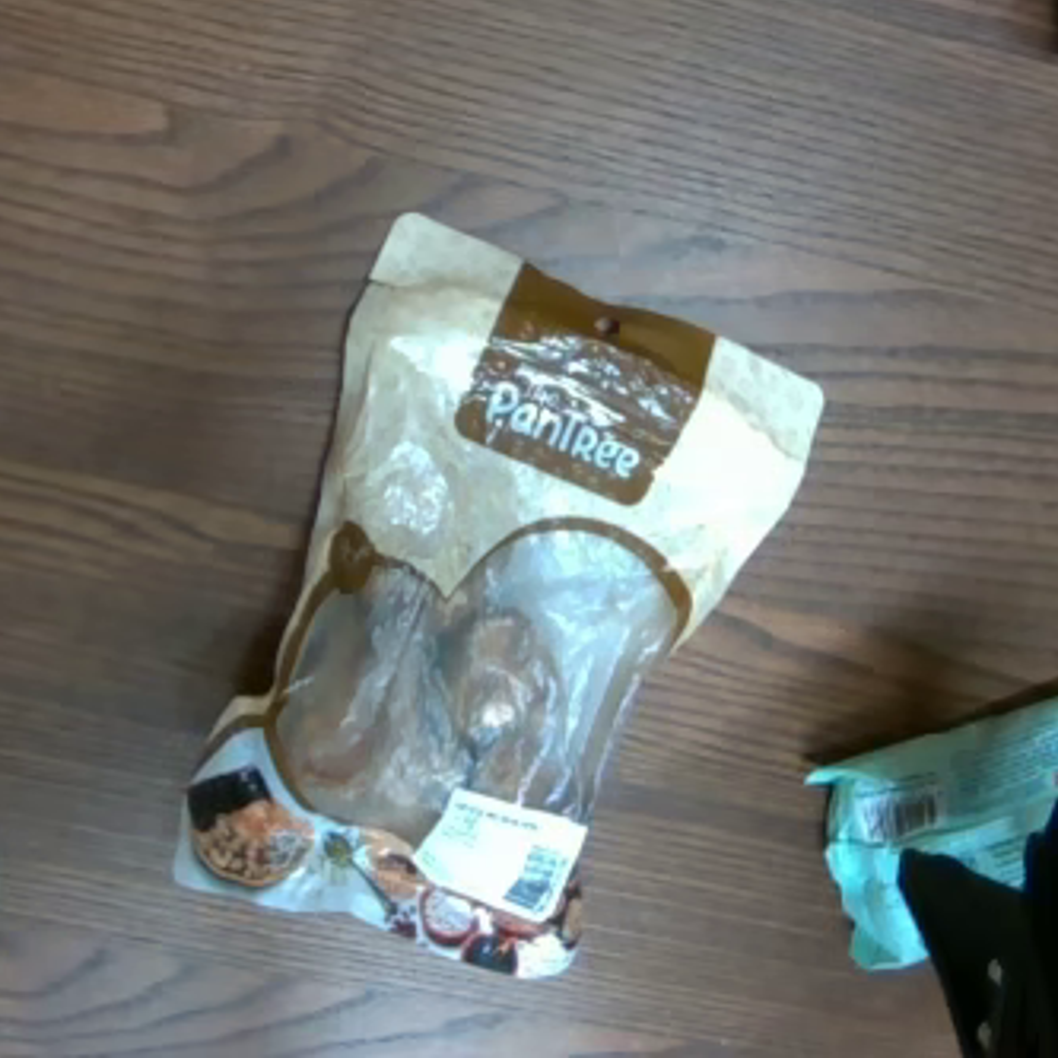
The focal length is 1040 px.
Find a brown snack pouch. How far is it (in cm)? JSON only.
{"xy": [570, 440], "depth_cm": 33.3}
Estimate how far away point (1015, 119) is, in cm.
35.3
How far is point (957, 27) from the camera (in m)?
0.348
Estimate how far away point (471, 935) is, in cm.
34.0
